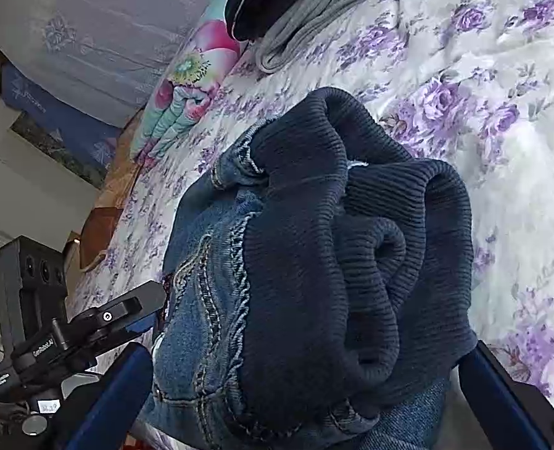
> Range to the surface at (x=46, y=373)?
~0.208 metres
> Give an estimate of the distance between the surface at (x=181, y=154) and the ribbed knit waistband located at (x=365, y=250).
~0.664 metres
> camera-to-surface at (x=181, y=154) minus camera-to-ribbed knit waistband located at (x=365, y=250)?
~0.614 metres
> checking depth order, the surface at (x=30, y=375) or the surface at (x=453, y=173) nearer the camera?
the surface at (x=453, y=173)
> Depth check: which is nearer the camera, the surface at (x=143, y=203) or the surface at (x=309, y=237)?
the surface at (x=309, y=237)
> I'm wondering how far the surface at (x=309, y=237) is from the surface at (x=30, y=375).
~0.218 metres
> What's the distance to the surface at (x=503, y=225) from the camera position?
~0.123 metres
